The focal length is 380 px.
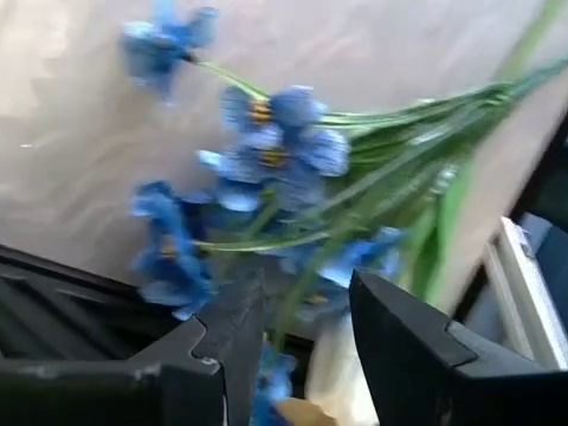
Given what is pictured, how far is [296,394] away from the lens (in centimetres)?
17.2

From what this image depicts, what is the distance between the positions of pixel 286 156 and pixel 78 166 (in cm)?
7.2

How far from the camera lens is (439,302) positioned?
0.23m

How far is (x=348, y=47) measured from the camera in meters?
0.16

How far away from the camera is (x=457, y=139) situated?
0.17 m

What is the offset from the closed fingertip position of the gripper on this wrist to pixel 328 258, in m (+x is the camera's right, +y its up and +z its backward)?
(0.013, 0.003, -0.037)

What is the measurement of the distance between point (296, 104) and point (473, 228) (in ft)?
0.50

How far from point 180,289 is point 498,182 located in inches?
7.37

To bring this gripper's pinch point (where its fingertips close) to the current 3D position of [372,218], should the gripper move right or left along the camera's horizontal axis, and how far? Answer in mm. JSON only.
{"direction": "right", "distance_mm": 32}

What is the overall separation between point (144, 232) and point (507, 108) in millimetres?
173

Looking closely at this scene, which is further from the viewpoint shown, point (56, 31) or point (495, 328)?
point (495, 328)

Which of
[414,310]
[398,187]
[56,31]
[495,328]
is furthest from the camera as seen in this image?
[495,328]

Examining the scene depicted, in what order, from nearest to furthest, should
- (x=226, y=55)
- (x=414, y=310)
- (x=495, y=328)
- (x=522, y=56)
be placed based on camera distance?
(x=414, y=310), (x=226, y=55), (x=522, y=56), (x=495, y=328)

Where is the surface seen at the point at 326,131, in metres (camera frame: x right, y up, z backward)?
(0.013, 0.026, -0.124)

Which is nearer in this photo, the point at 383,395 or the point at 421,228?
the point at 383,395

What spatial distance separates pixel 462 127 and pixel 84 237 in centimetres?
16.3

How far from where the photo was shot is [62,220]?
131 millimetres

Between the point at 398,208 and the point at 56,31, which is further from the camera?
the point at 398,208

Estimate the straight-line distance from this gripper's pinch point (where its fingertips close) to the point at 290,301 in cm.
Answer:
4.6

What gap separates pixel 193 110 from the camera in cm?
13.9

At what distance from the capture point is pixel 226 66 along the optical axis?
0.14 metres

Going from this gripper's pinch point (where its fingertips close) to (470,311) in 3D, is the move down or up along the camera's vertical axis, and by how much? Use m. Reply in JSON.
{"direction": "down", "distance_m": 0.043}

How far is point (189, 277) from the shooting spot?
13.3 centimetres

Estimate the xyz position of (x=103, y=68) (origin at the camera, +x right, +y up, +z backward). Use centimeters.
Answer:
(-5.9, 4.8, -12.3)

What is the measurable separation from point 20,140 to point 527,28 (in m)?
0.23

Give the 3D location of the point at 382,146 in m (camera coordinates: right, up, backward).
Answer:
(0.039, 0.027, -0.156)

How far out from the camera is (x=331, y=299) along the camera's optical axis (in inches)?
6.07
